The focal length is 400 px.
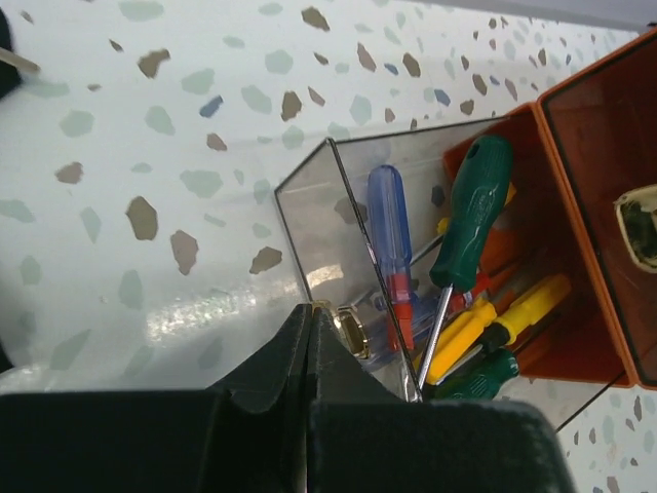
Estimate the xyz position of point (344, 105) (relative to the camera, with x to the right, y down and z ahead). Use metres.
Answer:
(0.006, -0.090, 0.250)

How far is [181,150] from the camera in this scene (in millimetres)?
195

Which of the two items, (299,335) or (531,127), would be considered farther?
(531,127)

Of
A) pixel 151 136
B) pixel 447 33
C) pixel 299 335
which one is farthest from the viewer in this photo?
pixel 447 33

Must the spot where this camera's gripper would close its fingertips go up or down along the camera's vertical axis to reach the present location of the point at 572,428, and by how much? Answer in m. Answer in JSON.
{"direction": "down", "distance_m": 0.108}

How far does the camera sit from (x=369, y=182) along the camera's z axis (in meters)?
0.207

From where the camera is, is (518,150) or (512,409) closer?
(512,409)

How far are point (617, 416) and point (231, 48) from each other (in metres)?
0.391

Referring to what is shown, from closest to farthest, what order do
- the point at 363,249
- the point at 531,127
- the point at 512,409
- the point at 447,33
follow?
the point at 512,409 < the point at 363,249 < the point at 531,127 < the point at 447,33

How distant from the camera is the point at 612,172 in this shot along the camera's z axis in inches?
7.82

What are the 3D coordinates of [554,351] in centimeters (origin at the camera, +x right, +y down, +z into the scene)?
(15.2, 7.0, 27.4)

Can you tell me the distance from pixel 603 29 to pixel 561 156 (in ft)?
1.214

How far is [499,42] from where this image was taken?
34.8 centimetres

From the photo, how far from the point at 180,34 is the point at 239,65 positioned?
0.033 metres

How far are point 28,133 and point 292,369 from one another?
6.34 inches

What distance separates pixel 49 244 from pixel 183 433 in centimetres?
16.8

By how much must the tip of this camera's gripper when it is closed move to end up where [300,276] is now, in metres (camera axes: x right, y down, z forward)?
(-0.010, -0.010, 0.064)

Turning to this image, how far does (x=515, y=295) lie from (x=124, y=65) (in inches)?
10.61

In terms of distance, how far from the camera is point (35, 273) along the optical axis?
157 millimetres

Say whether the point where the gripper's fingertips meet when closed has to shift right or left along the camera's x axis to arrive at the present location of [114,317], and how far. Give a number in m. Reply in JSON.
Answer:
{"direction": "left", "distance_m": 0.085}

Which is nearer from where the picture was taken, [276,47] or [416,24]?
[276,47]

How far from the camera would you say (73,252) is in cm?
16.5

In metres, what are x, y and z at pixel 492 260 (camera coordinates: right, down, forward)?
(0.109, 0.007, 0.277)

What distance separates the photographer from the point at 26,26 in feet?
0.569

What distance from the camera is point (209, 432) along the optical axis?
0.113 feet

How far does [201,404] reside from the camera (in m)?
0.034

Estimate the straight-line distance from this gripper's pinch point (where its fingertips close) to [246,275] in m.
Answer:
0.062
